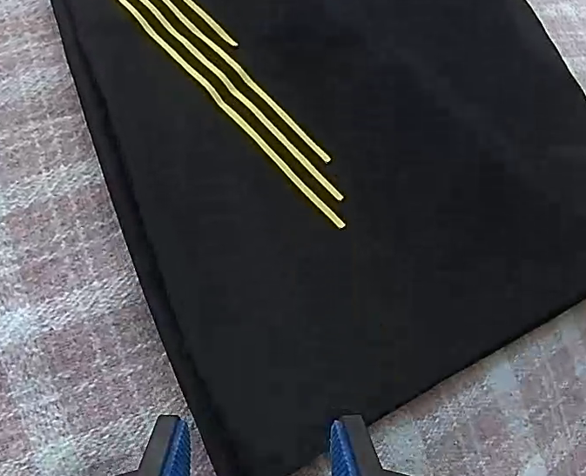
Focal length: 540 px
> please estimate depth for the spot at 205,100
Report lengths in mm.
164 millimetres
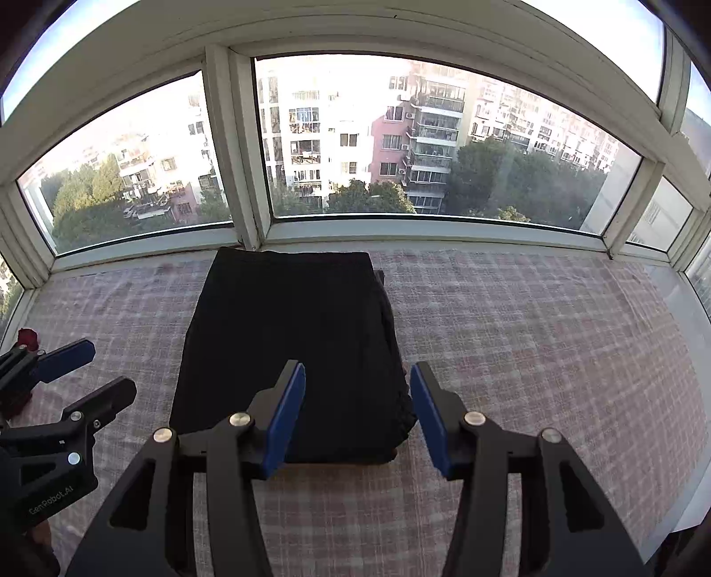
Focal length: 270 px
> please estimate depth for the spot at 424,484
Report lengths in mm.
234 millimetres
